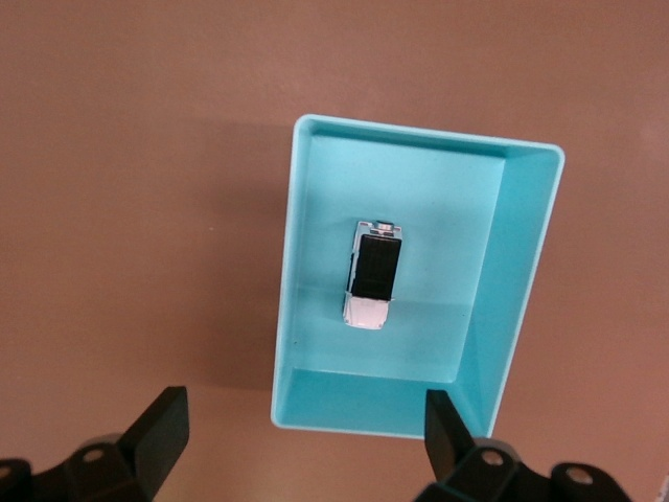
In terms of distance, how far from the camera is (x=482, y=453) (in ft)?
0.349

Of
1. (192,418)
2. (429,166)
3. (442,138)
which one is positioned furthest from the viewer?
(192,418)

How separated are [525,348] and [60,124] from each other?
61.1 cm

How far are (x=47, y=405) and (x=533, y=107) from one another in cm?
70.9

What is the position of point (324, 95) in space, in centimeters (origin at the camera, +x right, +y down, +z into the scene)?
(-1.3, -16.8, 43.3)

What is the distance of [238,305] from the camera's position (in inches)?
19.65

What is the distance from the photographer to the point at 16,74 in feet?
1.385

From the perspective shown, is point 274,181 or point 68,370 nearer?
point 274,181

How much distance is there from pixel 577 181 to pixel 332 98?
294 millimetres

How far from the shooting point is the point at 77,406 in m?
0.536

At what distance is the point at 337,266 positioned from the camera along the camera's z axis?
1.598 ft

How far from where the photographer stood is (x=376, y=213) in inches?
18.48

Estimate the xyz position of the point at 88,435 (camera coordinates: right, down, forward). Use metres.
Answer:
(-0.341, 0.251, 0.550)

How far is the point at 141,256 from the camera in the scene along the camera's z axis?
47.9 cm

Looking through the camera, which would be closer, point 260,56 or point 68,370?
point 260,56

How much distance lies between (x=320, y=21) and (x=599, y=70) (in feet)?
0.990

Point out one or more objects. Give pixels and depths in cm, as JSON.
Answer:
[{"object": "white jeep toy", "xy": [373, 273], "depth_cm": 43.5}, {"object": "cyan bin", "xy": [286, 261], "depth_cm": 37.8}]

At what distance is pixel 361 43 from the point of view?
1.375ft
